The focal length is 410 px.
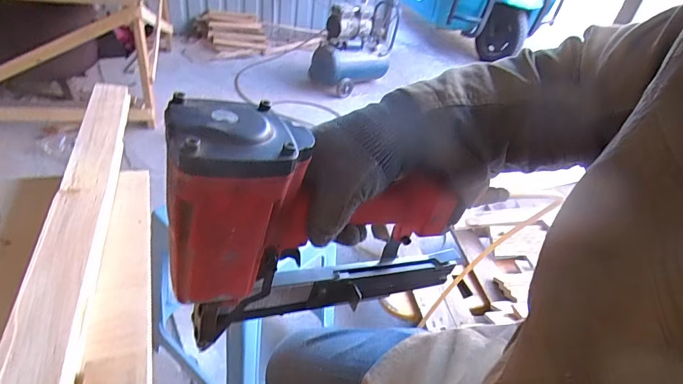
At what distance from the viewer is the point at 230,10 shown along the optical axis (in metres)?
2.352

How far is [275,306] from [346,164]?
0.180m

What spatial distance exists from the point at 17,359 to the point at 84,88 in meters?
1.914

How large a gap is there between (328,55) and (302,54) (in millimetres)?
423

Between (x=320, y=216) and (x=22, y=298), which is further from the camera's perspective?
(x=22, y=298)

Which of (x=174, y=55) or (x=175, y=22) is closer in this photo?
(x=174, y=55)

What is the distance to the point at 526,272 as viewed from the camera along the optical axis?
1243 millimetres

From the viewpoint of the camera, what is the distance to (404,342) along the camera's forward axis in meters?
0.559

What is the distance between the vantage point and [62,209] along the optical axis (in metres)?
0.552

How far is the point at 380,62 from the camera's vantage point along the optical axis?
102.18 inches

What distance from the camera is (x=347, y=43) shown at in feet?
7.254

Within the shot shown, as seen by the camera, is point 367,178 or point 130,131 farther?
point 130,131

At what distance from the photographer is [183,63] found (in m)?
2.255

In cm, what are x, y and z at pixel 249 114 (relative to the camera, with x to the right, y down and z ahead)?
(-6.2, -5.2, 27.6)

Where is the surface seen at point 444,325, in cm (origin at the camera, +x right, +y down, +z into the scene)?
(26.5, 34.4, 105.9)

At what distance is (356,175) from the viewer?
30.6cm

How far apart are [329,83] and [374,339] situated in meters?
1.881

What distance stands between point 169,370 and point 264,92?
1446mm

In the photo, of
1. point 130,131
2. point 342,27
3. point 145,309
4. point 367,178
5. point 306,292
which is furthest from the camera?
point 342,27

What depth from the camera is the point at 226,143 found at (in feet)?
0.811

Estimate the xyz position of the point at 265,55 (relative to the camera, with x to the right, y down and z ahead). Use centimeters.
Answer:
(-46.1, -83.0, 249.1)

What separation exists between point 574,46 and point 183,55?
224.0cm

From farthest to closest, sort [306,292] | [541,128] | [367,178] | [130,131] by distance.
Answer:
[130,131] → [306,292] → [541,128] → [367,178]
